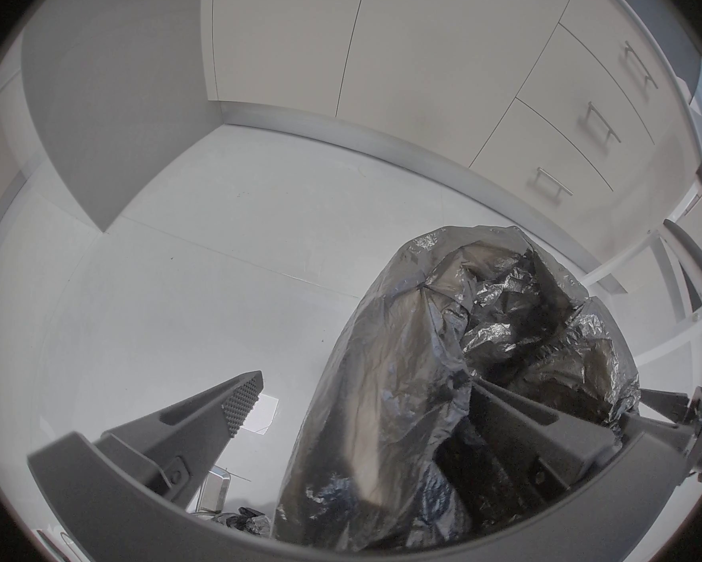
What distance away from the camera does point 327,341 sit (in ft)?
1.00

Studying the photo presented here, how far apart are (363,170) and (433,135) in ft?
0.69

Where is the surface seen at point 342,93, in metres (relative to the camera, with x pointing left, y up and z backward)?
(0.020, 0.449, -0.383)

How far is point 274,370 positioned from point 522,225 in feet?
2.91

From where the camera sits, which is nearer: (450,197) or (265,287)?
(265,287)

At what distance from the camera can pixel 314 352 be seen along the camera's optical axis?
0.29 m

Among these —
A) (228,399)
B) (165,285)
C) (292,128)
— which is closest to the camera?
(228,399)

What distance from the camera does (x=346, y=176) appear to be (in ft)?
1.65

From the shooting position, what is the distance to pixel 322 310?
1.071 feet

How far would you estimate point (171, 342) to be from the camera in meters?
0.24

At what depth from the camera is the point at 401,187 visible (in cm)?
53.0

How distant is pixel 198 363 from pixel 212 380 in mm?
33

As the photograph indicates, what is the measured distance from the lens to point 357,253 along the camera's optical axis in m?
0.39

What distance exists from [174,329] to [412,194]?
607mm

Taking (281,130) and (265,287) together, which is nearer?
(265,287)

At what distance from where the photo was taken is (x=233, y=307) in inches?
11.63

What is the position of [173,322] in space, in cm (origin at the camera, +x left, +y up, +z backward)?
(27.8, -6.7, -25.8)

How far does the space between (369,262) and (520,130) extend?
494 millimetres

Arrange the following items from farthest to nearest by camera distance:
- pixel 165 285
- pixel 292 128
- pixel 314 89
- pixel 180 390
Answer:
pixel 292 128, pixel 314 89, pixel 165 285, pixel 180 390

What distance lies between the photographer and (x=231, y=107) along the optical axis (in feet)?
1.56

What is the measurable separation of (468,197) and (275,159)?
605 mm

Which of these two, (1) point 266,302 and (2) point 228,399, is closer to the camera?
(2) point 228,399

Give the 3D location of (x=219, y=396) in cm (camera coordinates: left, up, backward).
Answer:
(4.8, -4.2, -6.2)
